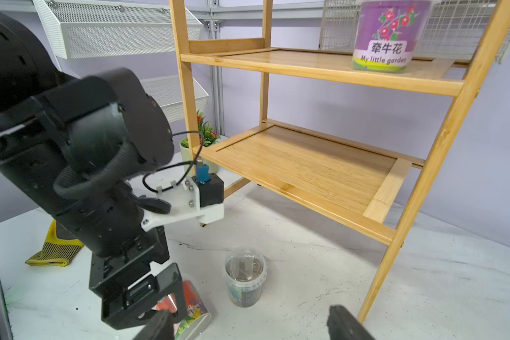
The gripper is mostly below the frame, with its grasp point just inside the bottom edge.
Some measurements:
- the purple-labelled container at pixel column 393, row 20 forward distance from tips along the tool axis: 7 in
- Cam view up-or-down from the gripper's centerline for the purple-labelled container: Up
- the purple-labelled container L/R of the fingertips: Right
